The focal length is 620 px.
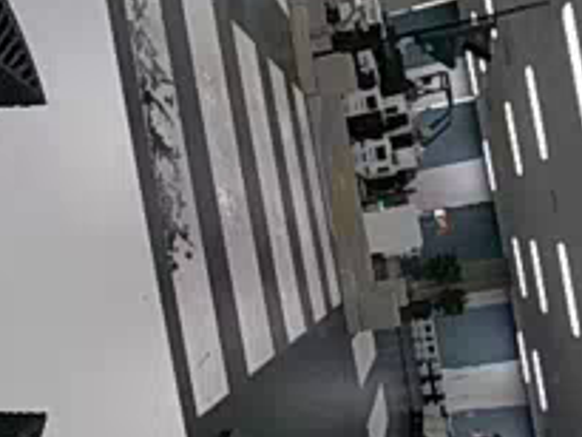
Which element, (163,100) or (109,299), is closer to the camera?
(109,299)

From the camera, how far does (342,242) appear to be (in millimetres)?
7075

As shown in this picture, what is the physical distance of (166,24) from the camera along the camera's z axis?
9.943ft

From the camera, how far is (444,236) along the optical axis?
12.23m

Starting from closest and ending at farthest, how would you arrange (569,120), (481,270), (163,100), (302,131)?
1. (163,100)
2. (302,131)
3. (569,120)
4. (481,270)

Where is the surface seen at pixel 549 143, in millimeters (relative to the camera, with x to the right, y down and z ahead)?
(3276, -951, 8064)

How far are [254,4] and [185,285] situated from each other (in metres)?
3.13

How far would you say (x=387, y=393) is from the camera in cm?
910.6

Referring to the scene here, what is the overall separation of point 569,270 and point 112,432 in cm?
849.2

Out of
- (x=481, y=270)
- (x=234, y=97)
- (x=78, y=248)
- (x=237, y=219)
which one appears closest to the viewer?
(x=78, y=248)

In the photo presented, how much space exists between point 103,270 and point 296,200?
4.64m

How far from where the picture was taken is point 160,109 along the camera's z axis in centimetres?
275.2

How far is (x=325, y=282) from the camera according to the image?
578.2cm

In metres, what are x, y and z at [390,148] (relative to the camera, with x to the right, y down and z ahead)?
(1.487, -1.044, 9.496)

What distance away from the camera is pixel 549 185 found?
8552mm

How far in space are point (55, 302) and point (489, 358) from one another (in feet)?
42.21

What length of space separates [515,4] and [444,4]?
5155mm

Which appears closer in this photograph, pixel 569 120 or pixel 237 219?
pixel 237 219

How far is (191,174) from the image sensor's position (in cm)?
296.3

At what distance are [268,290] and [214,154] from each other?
98.3 centimetres

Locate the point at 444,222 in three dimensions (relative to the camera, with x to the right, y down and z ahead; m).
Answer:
(2.991, 0.095, 12.287)

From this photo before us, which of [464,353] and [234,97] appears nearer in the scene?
[234,97]

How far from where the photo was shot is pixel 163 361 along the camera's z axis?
26.18 inches
